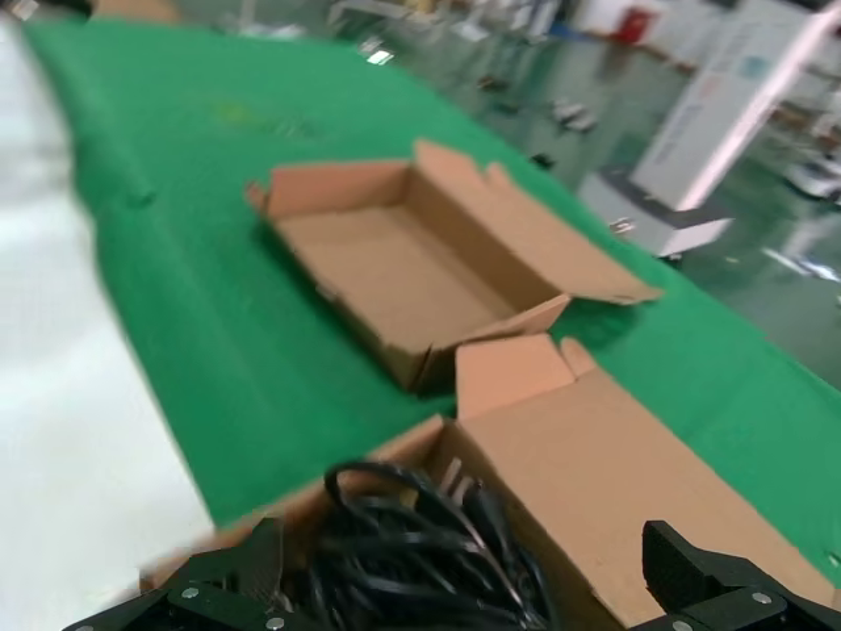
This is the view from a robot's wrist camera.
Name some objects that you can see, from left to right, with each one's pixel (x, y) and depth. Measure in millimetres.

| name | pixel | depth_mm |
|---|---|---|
| black cable bundle | [376, 561] | 237 |
| open cardboard box | [427, 257] | 549 |
| open cardboard box | [578, 467] | 351 |
| red box | [635, 24] | 5971 |

